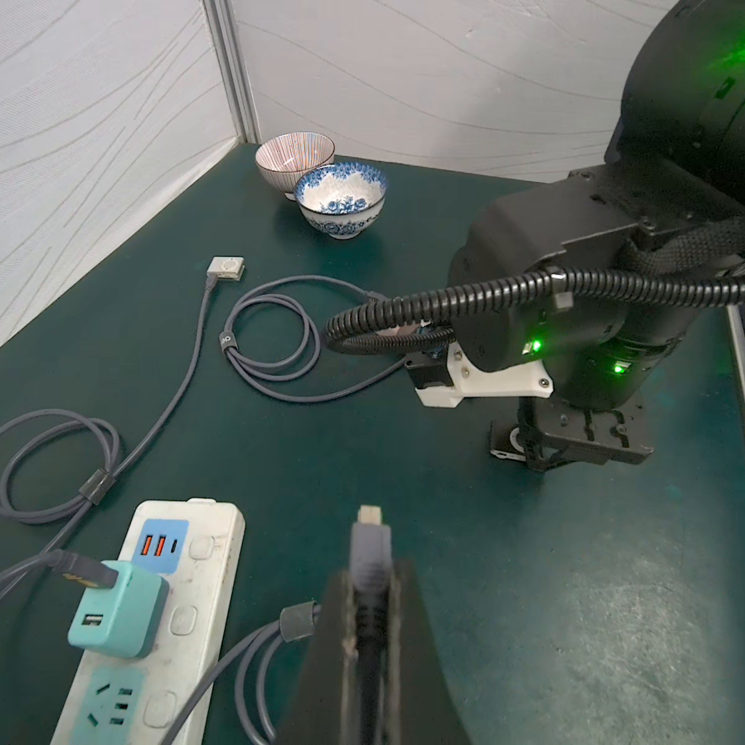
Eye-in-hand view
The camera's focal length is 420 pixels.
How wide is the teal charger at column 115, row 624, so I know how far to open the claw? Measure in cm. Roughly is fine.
5 cm wide.

